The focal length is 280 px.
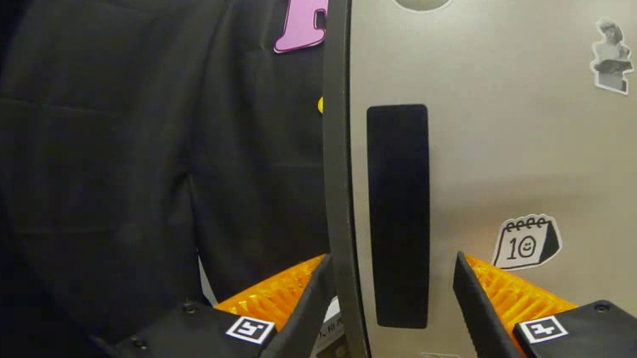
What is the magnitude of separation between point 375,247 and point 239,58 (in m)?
0.916

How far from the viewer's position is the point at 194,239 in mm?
896

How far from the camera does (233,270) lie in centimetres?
91.3

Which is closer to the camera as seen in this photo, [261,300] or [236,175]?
[261,300]

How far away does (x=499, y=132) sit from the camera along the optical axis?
0.429 feet

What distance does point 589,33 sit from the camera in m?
0.087

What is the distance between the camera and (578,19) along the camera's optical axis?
0.089 metres

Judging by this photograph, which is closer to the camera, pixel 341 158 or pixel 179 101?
pixel 341 158

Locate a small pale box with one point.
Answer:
[327,354]

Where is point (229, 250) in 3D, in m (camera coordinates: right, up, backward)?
(-0.323, -0.286, -0.910)

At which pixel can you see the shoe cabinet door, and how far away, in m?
(579, 155), 0.110 m

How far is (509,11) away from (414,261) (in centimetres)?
19.9

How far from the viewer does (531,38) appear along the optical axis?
11.1 centimetres

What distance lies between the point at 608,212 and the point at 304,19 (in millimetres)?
842

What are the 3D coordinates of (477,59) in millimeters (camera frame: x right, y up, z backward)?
(90, 81, -129)

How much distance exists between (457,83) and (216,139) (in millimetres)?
881

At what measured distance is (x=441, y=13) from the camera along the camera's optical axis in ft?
0.457

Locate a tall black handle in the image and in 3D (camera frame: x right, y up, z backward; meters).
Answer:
(398, 214), at (0.047, -0.025, -0.161)

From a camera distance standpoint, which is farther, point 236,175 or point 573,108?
point 236,175

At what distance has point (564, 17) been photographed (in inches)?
3.70
